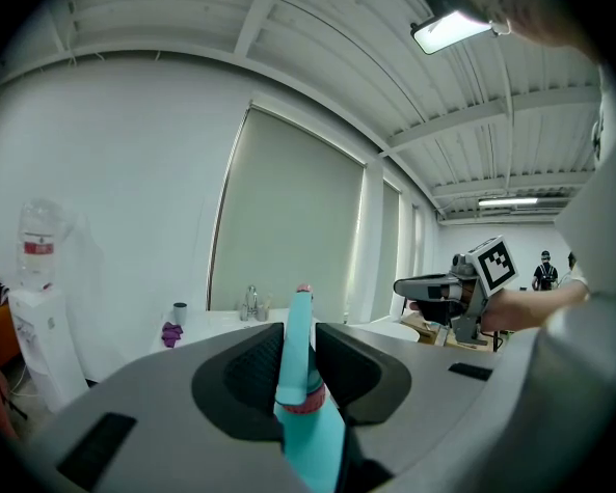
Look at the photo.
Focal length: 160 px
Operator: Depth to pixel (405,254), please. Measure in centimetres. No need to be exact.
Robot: That's 218 centimetres.
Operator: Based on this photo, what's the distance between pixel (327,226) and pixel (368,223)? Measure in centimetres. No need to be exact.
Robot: I'd say 53 centimetres.
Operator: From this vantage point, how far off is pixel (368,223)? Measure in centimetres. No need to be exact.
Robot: Around 172 centimetres.
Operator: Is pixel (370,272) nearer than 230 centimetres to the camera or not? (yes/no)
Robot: Yes.
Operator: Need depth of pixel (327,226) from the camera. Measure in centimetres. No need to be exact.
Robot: 154 centimetres, roughly.
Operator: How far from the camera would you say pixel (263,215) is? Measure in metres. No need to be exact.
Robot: The depth is 1.19 metres.
